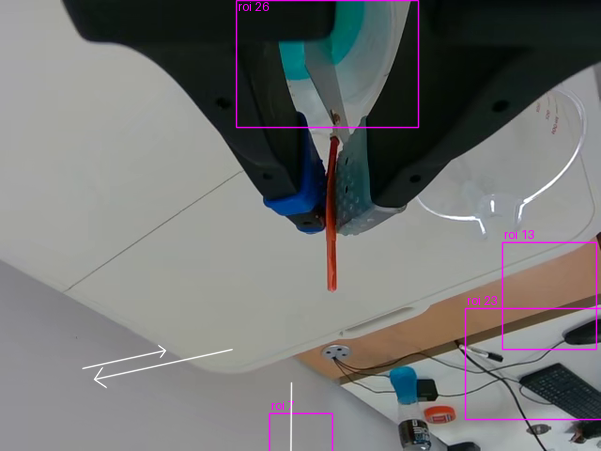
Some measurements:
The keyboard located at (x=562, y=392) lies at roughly 38.5 inches from the camera.
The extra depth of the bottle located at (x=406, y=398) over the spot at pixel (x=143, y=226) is 20.9 inches.
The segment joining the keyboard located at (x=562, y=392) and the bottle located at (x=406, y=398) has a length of 17.9 inches.
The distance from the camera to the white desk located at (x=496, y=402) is 41.6 inches.
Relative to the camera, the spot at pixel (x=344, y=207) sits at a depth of 4.6 inches.
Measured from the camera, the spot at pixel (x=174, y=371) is 25.5 inches away.
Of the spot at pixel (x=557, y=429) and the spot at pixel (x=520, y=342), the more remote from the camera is the spot at pixel (x=557, y=429).
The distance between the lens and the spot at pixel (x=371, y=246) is 14.7 inches.
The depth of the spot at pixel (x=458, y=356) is 35.2 inches.
